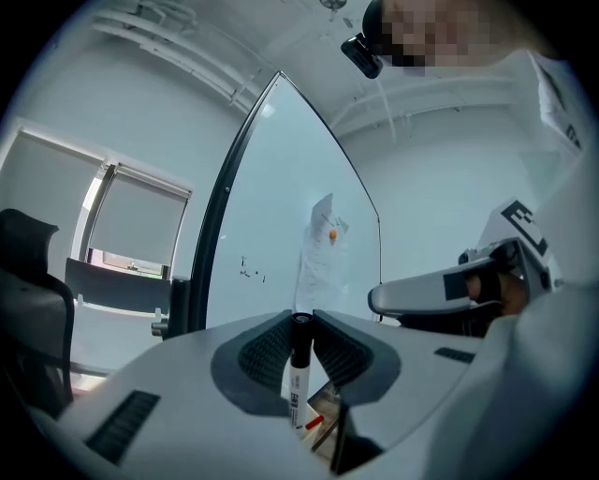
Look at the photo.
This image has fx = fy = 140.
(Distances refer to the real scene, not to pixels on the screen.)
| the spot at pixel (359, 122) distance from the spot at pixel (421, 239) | 1.932 m |
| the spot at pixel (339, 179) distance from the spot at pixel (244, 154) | 0.373 m |
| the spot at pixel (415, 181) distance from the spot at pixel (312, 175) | 1.742 m |
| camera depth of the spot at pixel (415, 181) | 1.328 m |
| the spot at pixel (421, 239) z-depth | 1.178 m |
